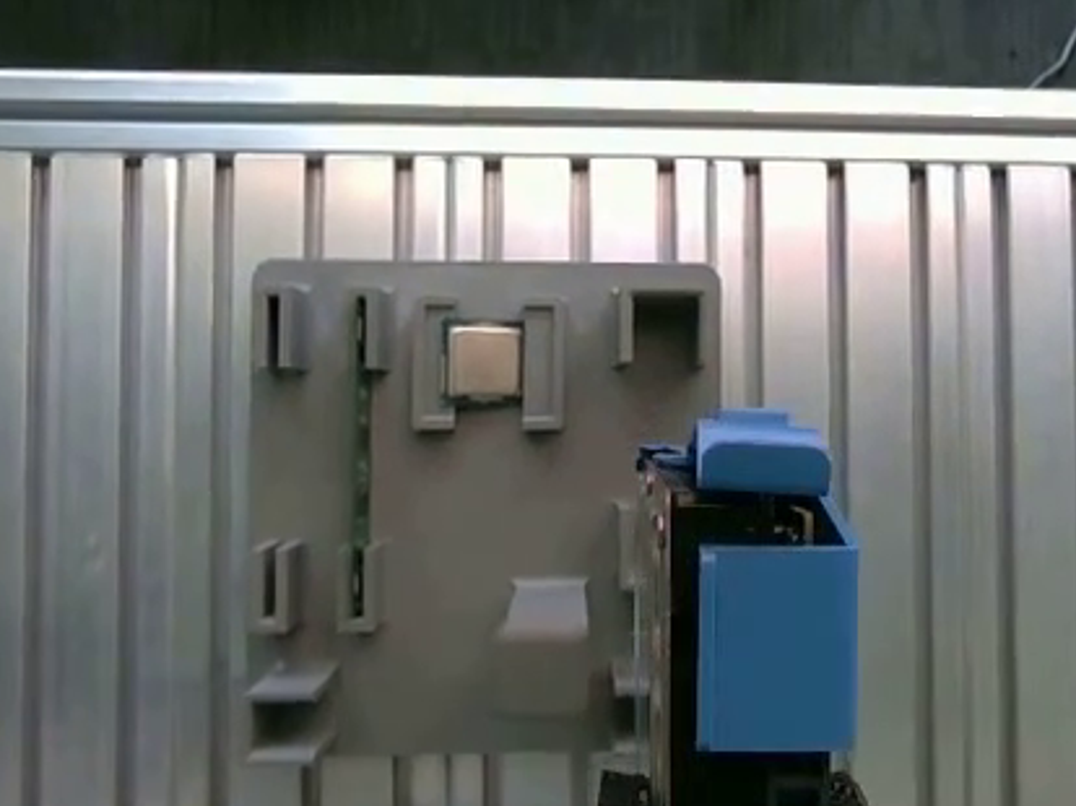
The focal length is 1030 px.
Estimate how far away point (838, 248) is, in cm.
48.4
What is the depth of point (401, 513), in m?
0.448
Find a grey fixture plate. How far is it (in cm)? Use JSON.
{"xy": [344, 666], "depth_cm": 44.3}
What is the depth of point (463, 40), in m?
1.291
